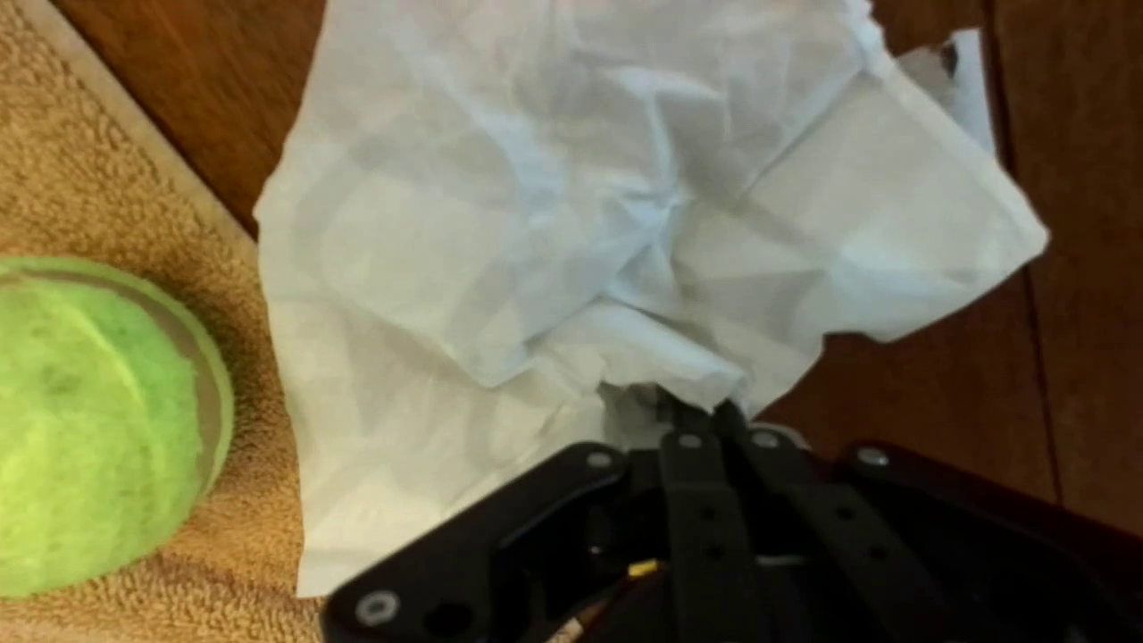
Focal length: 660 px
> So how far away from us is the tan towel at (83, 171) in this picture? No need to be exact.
0.14 meters
